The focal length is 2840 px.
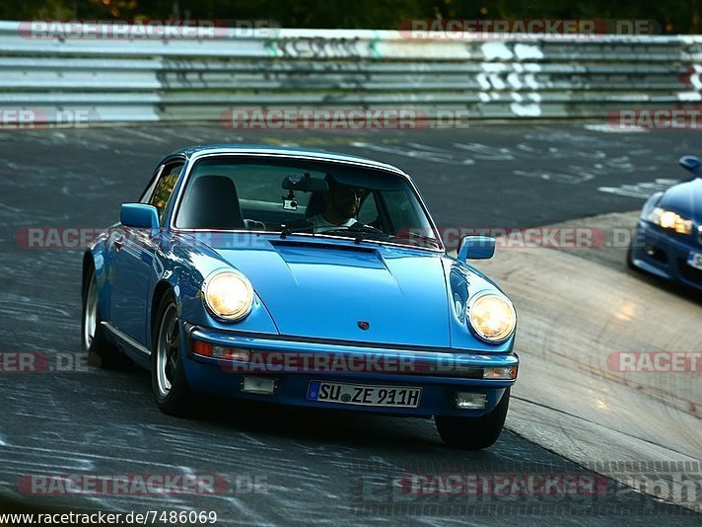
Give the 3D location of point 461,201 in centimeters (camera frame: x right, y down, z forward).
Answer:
(119, -66, 3061)

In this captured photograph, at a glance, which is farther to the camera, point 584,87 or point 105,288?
point 584,87

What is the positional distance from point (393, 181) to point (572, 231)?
13.2 metres

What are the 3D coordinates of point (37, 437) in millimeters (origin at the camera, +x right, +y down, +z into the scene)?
(-1310, 728, 11904)

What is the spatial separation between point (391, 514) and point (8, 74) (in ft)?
82.4

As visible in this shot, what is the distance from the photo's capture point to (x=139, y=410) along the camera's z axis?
1350 centimetres

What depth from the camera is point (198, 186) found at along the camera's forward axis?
49.2 ft

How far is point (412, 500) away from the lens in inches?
438

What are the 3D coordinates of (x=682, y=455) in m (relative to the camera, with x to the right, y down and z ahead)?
(1.85, 1.07, 15.85)

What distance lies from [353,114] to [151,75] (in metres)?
4.44

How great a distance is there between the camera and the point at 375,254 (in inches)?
565

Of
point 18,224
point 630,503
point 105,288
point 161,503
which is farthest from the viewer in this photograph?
point 18,224

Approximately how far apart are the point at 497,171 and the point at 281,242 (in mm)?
21288

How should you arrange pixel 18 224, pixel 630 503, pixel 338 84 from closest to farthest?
pixel 630 503 → pixel 18 224 → pixel 338 84

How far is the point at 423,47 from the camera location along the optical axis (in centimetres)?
4213

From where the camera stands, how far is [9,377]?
14.7 metres

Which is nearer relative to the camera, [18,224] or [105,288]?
[105,288]

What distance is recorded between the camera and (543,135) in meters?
42.2

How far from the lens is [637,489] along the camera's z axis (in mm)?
12893

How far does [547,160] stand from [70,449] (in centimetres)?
2673

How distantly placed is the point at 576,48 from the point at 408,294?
3163 cm

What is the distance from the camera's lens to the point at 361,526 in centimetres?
1016

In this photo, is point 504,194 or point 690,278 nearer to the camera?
point 690,278
